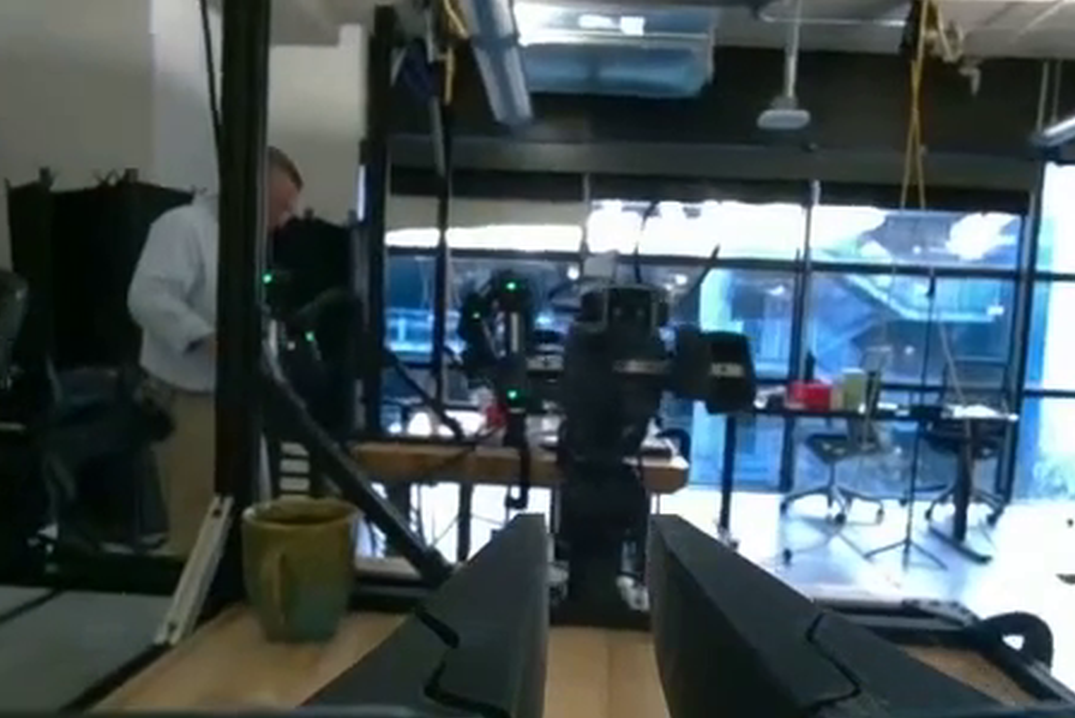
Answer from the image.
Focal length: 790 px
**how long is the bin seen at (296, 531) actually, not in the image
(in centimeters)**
13.1 cm

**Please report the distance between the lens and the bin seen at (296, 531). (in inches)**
25.2 in

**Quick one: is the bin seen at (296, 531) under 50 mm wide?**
nope

